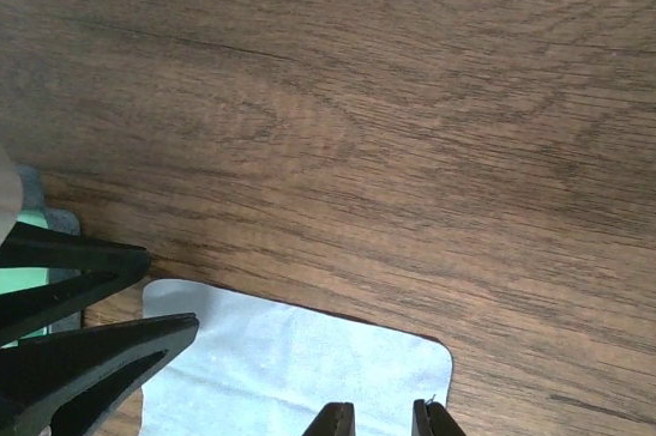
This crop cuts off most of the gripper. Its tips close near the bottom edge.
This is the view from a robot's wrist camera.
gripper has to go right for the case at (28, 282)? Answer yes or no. No.
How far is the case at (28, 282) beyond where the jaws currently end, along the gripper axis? Around 3.9 in forward.
